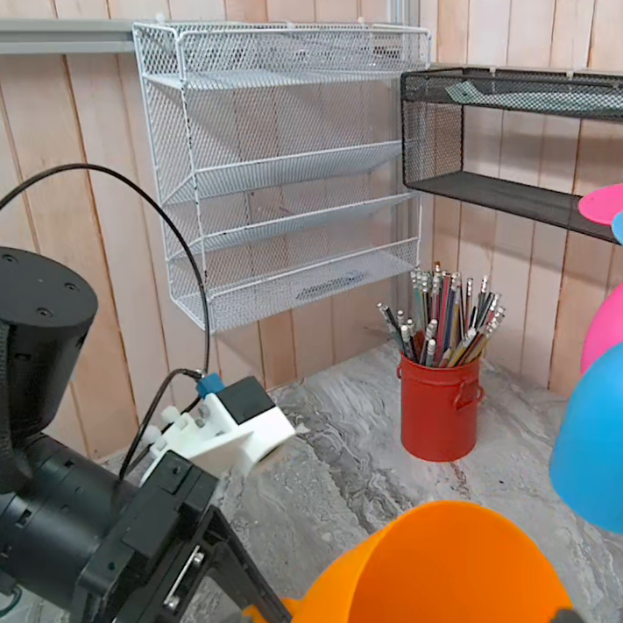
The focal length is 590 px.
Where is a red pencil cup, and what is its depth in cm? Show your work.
Pixel: (442, 392)
Edge pixels: (438, 462), (441, 368)
Apparent size = sqrt((441 - 438)**2 + (462 - 368)**2) = 94 px
True size ~ 11.0 cm
Depth = focal length * true size / apparent size = 590 * 11.0 / 94 = 69.0 cm
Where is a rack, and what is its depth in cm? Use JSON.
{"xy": [442, 101], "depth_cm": 68.1}
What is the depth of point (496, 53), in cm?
77.9
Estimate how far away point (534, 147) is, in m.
0.77
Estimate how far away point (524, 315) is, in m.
0.85
